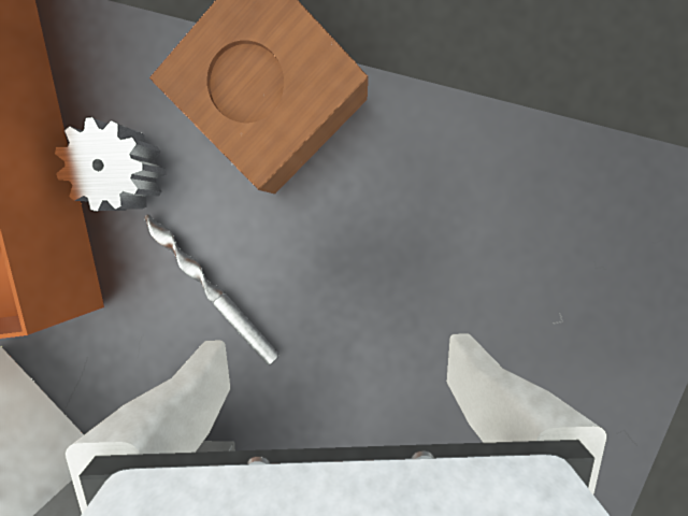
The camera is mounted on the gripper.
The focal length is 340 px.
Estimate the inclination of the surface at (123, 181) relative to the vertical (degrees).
90
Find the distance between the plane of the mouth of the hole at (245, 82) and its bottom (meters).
0.003
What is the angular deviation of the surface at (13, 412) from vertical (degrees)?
0
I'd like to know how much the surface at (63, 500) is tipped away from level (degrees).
90
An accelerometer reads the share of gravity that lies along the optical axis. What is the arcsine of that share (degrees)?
82
